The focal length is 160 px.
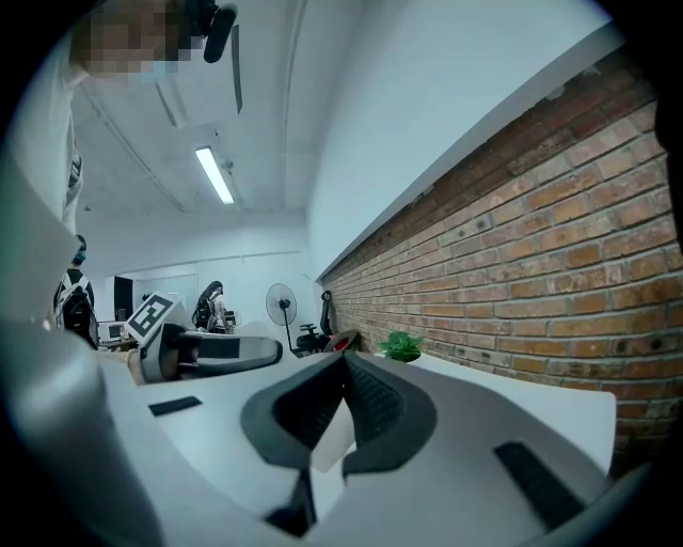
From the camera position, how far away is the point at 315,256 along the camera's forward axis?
2.884 metres

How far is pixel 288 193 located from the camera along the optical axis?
119.58 inches

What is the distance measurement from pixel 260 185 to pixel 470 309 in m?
3.588

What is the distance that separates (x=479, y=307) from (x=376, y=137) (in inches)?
38.04

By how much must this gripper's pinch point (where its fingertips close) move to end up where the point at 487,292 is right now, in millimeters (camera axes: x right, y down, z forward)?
(511, 16, 350)

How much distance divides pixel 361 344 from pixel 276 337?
2.195 metres

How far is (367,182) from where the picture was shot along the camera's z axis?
896 mm

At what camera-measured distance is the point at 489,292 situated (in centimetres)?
44.9

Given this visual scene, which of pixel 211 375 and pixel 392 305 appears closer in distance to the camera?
pixel 211 375

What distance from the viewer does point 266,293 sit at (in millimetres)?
3180

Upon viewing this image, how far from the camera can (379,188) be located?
79.5 centimetres

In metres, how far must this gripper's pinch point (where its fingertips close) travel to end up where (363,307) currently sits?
1.433

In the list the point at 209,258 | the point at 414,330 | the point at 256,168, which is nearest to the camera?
the point at 414,330

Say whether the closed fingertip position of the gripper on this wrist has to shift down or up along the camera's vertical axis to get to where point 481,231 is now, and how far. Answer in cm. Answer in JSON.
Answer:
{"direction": "up", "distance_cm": 19.8}

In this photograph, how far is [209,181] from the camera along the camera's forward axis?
2366 millimetres

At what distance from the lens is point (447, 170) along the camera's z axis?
0.486 metres

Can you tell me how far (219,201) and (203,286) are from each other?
1.984m

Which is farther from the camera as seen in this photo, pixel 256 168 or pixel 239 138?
pixel 256 168

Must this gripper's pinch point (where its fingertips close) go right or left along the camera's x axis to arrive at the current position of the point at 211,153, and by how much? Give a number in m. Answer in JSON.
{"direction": "left", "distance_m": 1.627}

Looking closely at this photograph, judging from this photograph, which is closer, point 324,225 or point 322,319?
point 324,225

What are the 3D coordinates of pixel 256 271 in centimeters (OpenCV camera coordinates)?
(-186.2, -1.7, 320.1)

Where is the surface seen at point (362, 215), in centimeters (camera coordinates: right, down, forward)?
(12.0, -37.5, 101.5)

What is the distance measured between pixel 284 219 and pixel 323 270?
206.5cm

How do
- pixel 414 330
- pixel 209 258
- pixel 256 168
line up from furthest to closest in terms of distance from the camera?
pixel 209 258 > pixel 256 168 > pixel 414 330

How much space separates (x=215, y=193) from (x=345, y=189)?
3366 millimetres

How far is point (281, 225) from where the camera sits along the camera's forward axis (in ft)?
11.545

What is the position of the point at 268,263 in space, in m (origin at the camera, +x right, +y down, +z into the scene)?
(-1.633, -0.202, 3.301)
